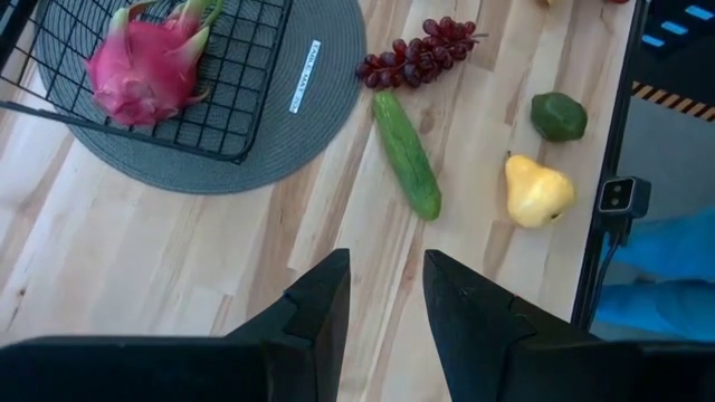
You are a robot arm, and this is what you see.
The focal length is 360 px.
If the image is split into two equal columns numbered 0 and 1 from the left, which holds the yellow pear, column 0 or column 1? column 1
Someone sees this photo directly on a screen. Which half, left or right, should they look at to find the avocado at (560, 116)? right
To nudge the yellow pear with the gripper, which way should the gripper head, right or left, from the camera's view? right
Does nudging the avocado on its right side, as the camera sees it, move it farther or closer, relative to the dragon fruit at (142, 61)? closer
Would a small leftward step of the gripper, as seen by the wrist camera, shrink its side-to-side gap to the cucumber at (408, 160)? no
